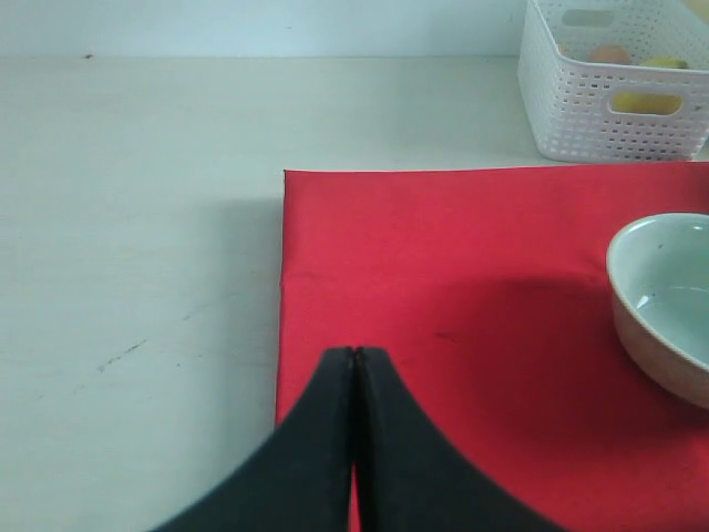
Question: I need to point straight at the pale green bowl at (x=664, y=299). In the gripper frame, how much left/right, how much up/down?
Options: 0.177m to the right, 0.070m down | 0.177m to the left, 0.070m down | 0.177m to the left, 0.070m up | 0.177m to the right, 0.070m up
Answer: 0.177m to the right, 0.070m down

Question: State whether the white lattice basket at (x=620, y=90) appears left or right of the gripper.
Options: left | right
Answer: right

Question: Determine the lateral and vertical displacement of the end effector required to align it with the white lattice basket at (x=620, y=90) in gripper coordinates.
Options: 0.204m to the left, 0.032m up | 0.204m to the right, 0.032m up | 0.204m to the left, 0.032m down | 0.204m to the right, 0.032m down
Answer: 0.204m to the right, 0.032m up

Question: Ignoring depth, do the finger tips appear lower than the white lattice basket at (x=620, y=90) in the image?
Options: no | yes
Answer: yes

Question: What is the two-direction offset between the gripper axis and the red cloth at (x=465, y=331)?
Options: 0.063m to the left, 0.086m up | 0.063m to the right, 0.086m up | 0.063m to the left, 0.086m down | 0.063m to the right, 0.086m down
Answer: 0.063m to the right, 0.086m down

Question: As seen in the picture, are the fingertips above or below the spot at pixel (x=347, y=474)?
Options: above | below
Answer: above

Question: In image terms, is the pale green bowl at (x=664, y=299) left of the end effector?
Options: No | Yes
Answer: No

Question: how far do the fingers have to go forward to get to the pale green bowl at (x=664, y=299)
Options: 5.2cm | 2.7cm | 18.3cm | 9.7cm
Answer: 18.3cm

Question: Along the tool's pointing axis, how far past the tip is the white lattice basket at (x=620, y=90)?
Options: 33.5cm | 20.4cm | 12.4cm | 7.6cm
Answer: 33.5cm

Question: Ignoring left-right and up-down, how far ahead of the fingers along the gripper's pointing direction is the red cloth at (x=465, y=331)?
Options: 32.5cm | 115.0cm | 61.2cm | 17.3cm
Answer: 17.3cm

